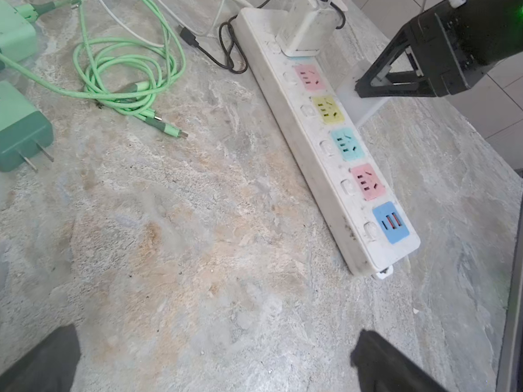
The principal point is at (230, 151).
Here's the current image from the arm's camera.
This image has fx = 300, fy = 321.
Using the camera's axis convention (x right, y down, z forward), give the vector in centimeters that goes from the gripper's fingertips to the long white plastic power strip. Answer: (14.7, 0.5, 18.3)
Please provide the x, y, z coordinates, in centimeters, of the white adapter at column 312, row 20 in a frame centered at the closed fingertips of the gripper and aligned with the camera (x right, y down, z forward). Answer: (10.0, -19.7, 21.5)
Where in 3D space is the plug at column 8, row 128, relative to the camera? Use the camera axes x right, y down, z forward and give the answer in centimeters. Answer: (-13.8, -2.6, 19.7)
